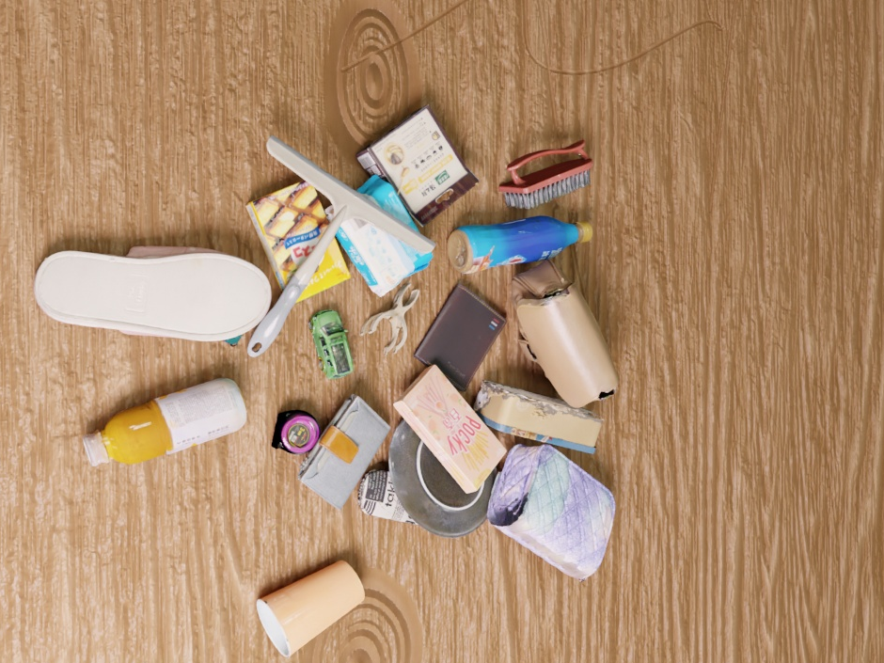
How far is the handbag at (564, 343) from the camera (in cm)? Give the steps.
Opposite edges: (528, 268), (594, 402)
Physical size ≈ 20.5 cm
Size in the image = √((594 − 528)² + (402 − 268)²) = 149 px
Focal length ≈ 860 px
Depth = focal length × physical size ÷ size in the image = 860 × 20.5 ÷ 149 = 118.3 cm
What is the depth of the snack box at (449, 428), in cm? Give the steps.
Opposite edges: (413, 383), (490, 474)
Physical size ≈ 15.9 cm
Size in the image = √((490 − 413)² + (474 − 383)²) = 119 px
Depth = focal length × physical size ÷ size in the image = 860 × 15.9 ÷ 119 = 114.9 cm
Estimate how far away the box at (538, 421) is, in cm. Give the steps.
Opposite edges: (474, 402), (599, 435)
Physical size ≈ 18.0 cm
Size in the image = √((599 − 474)² + (435 − 402)²) = 129 px
Depth = focal length × physical size ÷ size in the image = 860 × 18.0 ÷ 129 = 120.0 cm
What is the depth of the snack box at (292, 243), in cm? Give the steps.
Opposite edges: (278, 189), (322, 291)
Physical size ≈ 14.2 cm
Size in the image = √((322 − 278)² + (291 − 189)²) = 111 px
Depth = focal length × physical size ÷ size in the image = 860 × 14.2 ÷ 111 = 110.0 cm
